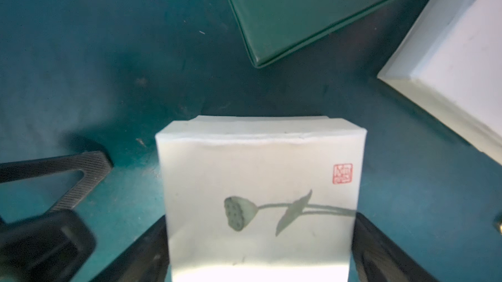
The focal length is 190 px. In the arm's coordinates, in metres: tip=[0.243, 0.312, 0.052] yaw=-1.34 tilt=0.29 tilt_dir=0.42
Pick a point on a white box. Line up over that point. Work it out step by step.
White box: at (259, 200)
Going straight down, the gripper lands at: (257, 231)
Error right in the image ≈ 0.001 m
Error up in the image ≈ 0.022 m
Image right, in the arm's axes = (cos(yaw), sin(yaw)) = (cos(-1.34), sin(-1.34)) = (0.229, -0.973)
Image up, in the arm's axes = (-sin(yaw), cos(yaw)) = (0.973, 0.229)
Move = error right × image right + error up × image up = 0.001 × (0.229, -0.973) + 0.022 × (0.973, 0.229) = (0.022, 0.004) m
New position = tip + move = (0.243, 0.312) + (0.022, 0.004) = (0.265, 0.316) m
Length of the move = √(0.022² + 0.004²) = 0.022 m
Already lined up (within 0.02 m)? 0.022 ≥ 0.02, so no
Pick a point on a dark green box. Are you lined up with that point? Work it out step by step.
Dark green box: at (308, 5)
Going straight down, the gripper lands at: (257, 231)
Error right in the image ≈ 0.020 m
Error up in the image ≈ 0.099 m
Image right, in the arm's axes = (cos(yaw), sin(yaw)) = (cos(-1.34), sin(-1.34)) = (0.229, -0.973)
Image up, in the arm's axes = (-sin(yaw), cos(yaw)) = (0.973, 0.229)
Move = error right × image right + error up × image up = 0.020 × (0.229, -0.973) + 0.099 × (0.973, 0.229) = (0.101, 0.003) m
New position = tip + move = (0.243, 0.312) + (0.101, 0.003) = (0.344, 0.315) m
Length of the move = √(0.101² + 0.003²) = 0.101 m
Lined up (within 0.02 m)? 0.101 ≥ 0.02, so no
